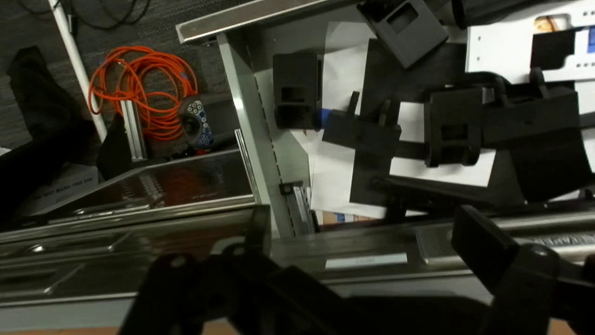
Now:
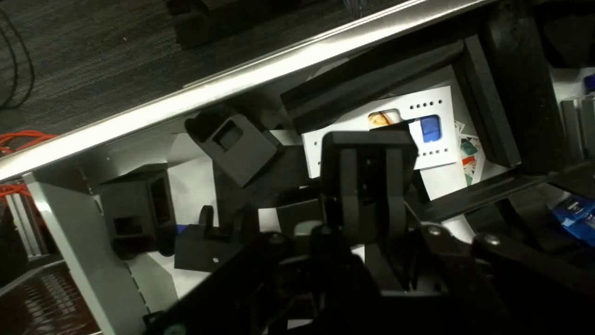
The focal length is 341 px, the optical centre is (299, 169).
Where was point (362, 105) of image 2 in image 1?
[532, 6]
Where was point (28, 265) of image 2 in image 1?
[131, 165]
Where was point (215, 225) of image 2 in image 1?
[357, 113]
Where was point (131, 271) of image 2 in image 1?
[273, 145]
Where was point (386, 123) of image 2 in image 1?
[551, 29]
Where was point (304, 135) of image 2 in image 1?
[470, 28]
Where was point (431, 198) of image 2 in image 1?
[580, 112]
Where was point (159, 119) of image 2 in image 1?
out of view
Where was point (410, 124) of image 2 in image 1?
[577, 33]
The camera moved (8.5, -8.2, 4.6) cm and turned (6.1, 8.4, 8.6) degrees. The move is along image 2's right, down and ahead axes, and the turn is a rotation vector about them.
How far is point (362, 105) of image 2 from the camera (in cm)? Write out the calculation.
Same point in image 1: (532, 6)
Lens distortion: small
With the camera's turn undone = (532, 6) rotated by (-6.1, -8.4, -8.6) degrees = (436, 34)
Shift in x = 436 - 362 = 74 px
Pixels from centre = 436 - 299 = 137 px
Depth = (focal length × move right - pixels from centre × move ahead) / shift = (341 × 8.5 - 137 × 4.6) / 74 = (2898.5 - 630.2) / 74 = 2268.3 / 74 = 30.7 cm
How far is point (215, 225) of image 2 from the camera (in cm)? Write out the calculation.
Same point in image 1: (357, 113)
Lens distortion: small
With the camera's turn undone = (357, 113) rotated by (-6.1, -8.4, -8.6) degrees = (300, 146)
Shift in x = 300 - 215 = 85 px
Pixels from centre = 300 - 299 = 1 px
Depth = (focal length × move right - pixels from centre × move ahead) / shift = (341 × 8.5 - 1 × 4.6) / 85 = (2898.5 - 4.6) / 85 = 2893.9 / 85 = 34.0 cm
